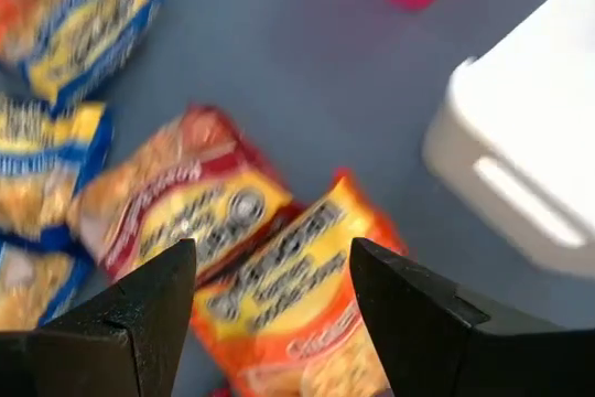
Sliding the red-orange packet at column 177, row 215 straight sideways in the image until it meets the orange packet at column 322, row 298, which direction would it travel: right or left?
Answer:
Right.
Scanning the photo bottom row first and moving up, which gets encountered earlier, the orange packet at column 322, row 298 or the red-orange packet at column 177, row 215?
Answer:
The orange packet.
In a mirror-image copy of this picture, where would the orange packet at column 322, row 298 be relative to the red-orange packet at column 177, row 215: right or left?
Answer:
Left.
